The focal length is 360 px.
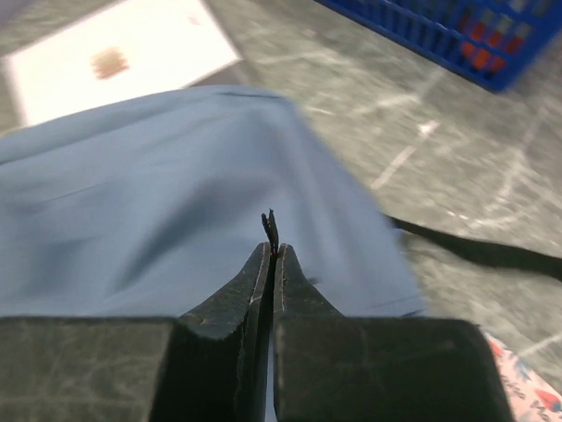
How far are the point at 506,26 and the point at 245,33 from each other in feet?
0.89

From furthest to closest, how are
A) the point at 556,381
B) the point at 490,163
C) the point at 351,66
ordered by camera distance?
the point at 351,66
the point at 490,163
the point at 556,381

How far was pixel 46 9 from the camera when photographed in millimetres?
484

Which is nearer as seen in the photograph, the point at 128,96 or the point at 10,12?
the point at 128,96

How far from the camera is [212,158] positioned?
258mm

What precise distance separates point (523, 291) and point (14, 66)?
554 millimetres

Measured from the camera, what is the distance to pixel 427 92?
0.37m

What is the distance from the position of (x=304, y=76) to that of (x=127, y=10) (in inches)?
8.34

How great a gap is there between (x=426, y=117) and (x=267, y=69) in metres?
0.18

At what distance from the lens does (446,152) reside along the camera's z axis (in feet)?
1.14

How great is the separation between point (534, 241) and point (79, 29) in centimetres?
51.1

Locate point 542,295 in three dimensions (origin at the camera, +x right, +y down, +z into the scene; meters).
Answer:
(0.219, 0.071, 0.297)

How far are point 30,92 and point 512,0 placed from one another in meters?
0.46

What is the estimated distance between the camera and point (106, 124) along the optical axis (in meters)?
0.30

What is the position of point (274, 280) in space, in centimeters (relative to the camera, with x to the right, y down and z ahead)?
(-0.2, 2.0, 10.5)

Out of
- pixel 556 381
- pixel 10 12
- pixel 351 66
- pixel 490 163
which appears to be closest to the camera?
pixel 556 381

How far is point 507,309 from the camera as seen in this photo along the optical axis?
297 millimetres

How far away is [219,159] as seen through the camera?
10.10 inches

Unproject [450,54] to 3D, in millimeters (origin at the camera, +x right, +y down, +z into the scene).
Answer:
(171, -158, 359)

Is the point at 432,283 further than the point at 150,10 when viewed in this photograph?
No

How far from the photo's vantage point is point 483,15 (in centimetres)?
29.3

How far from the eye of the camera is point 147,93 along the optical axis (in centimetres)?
36.0
